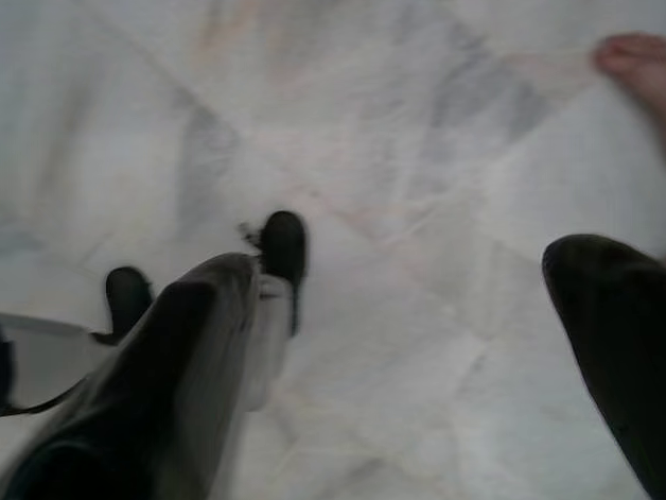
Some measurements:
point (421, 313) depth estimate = 64.9 cm
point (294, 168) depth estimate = 62.7 cm
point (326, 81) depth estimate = 61.0 cm
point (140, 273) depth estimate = 64.9 cm
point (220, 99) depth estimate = 61.7 cm
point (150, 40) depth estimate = 60.9 cm
